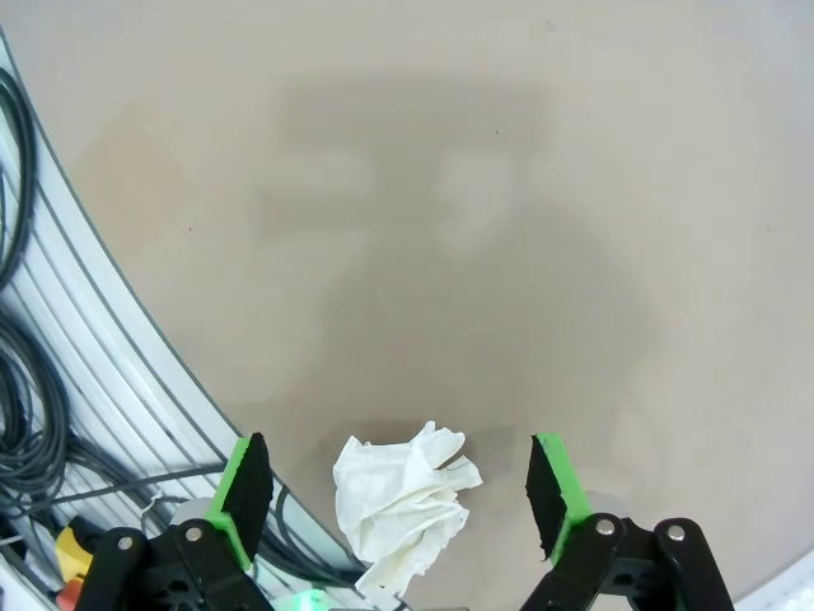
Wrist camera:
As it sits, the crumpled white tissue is 1.7 inches tall.
